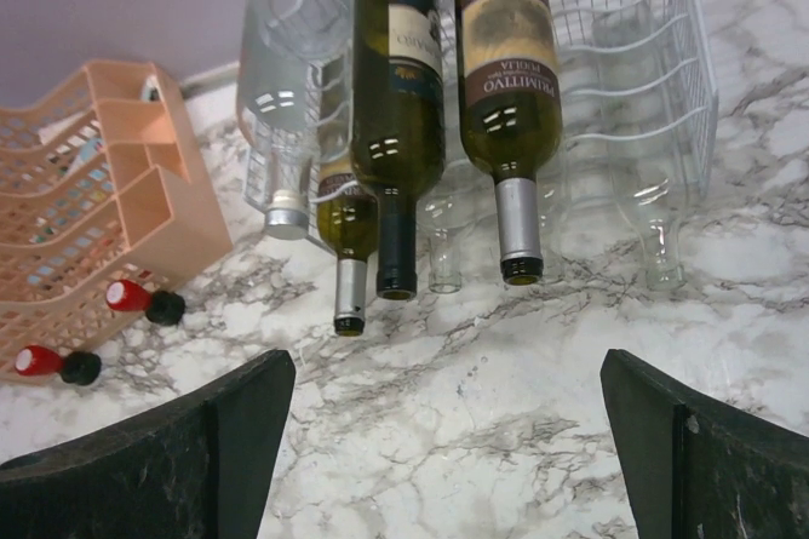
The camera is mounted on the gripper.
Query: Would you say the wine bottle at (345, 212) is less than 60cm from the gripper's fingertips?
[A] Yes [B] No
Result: A
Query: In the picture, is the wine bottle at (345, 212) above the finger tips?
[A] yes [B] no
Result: A
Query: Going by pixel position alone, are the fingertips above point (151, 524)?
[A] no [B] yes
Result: B
